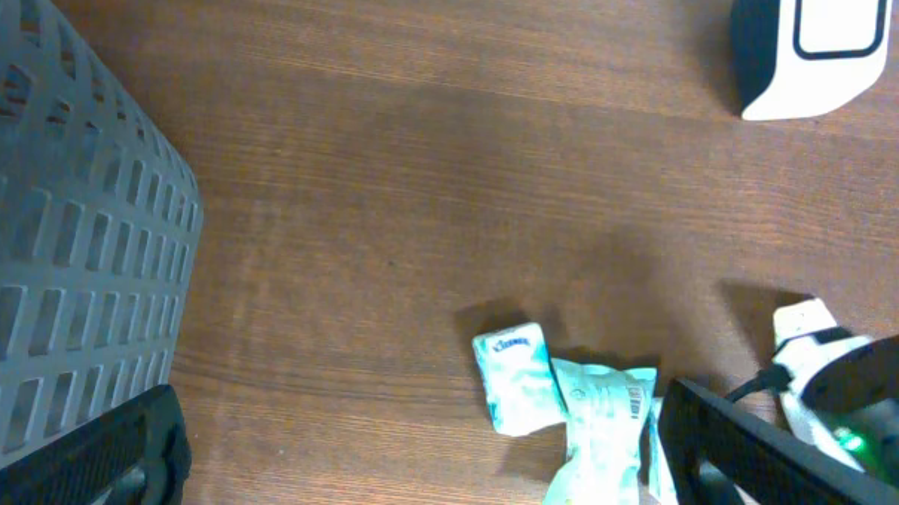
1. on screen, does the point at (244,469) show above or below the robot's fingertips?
below
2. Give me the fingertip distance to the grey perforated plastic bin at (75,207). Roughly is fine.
19 cm
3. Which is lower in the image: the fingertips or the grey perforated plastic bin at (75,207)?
the fingertips
